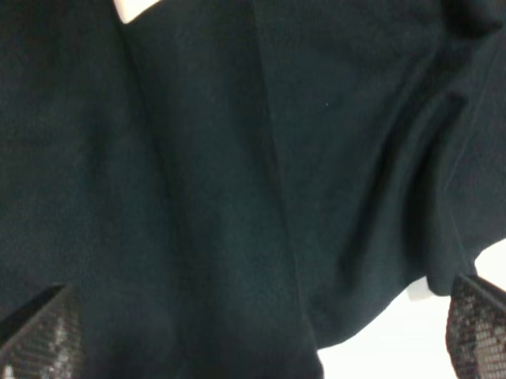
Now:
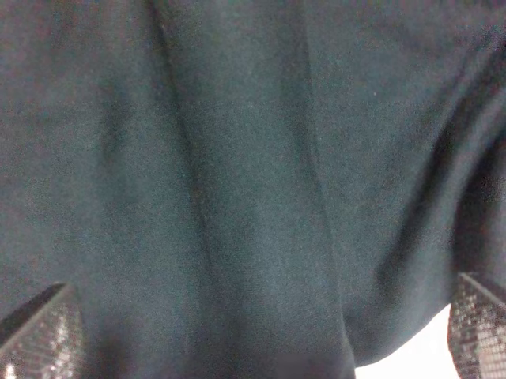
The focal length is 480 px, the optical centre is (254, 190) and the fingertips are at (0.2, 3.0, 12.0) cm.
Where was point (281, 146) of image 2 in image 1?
[238, 155]
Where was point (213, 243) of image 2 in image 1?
[189, 242]
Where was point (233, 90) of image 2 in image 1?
[195, 110]
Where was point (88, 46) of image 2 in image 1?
[73, 77]
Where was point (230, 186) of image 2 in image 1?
[197, 192]
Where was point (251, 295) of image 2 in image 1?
[222, 287]
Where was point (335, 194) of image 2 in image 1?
[297, 194]
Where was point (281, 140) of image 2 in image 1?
[239, 150]
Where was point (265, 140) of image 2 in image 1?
[224, 151]
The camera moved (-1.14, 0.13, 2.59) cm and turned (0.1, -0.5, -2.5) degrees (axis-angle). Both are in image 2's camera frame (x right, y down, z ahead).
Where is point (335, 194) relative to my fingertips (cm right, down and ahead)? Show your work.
In image 1: (297, 194)
Lens distortion: small
With the camera's turn undone = (297, 194) rotated by (-0.1, 0.5, 2.5) degrees = (301, 197)
Disparity in x = 301 − 335 = -34 px
Pixels from centre = 301 − 254 = 47 px
Depth = (focal length × move right − pixels from centre × move ahead) / disparity = (480 × (-1.14) − 47 × 2.59) / (-34) = (-547.2 − 121.73) / (-34) = -668.93 / (-34) = 19.7 cm
Right of the camera = (x − centre x) × depth / focal length = (335 − 254) × 19.7 / 480 = 3.3 cm
Down from the camera = (y − centre y) × depth / focal length = (194 − 190) × 19.7 / 480 = 0.2 cm
From the fingertips = (right, down, depth) − fingertips = (3.3, 0.2, 19.7) − (0.2, 3.0, 12.0) = (3.1, -2.8, 7.7) cm
Is that point where the fingertips would close? no
